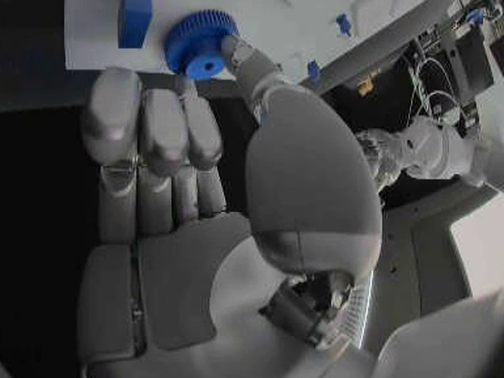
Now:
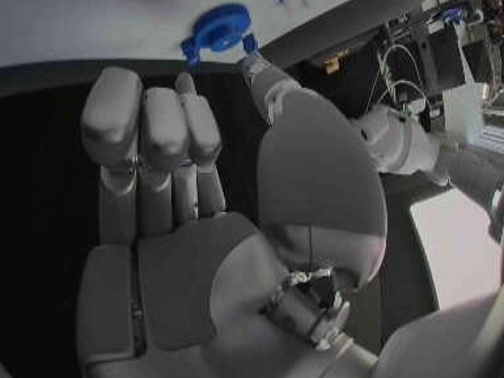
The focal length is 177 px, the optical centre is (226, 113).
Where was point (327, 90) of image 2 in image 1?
[365, 113]
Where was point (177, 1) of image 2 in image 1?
[281, 37]
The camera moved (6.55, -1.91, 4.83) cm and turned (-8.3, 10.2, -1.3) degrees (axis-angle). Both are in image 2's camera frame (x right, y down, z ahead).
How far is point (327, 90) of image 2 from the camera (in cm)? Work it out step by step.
Match in image 1: (365, 113)
Lens distortion: too large to triangulate
Estimated depth ≈ 233.4 cm
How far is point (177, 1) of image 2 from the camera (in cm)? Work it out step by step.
Match in image 1: (281, 37)
Lens distortion: too large to triangulate
Estimated depth ≈ 12.1 cm
